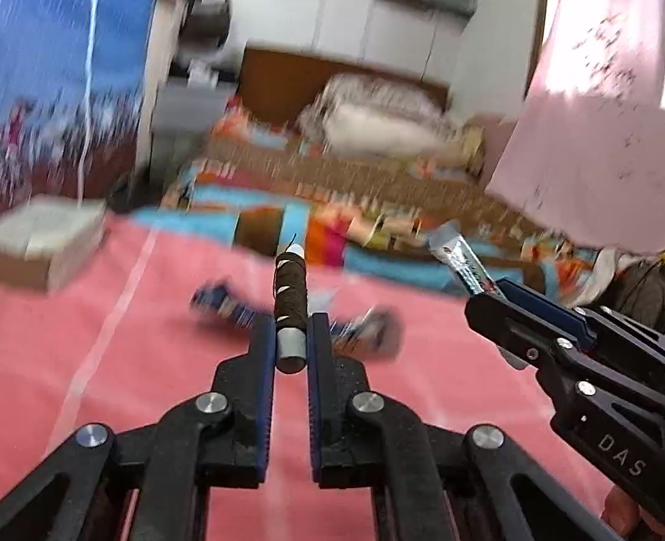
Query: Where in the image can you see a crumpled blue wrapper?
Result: (232, 313)
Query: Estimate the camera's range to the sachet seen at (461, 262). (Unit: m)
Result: 0.176 m.
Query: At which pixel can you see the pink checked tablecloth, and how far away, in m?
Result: (12, 398), 0.145 m
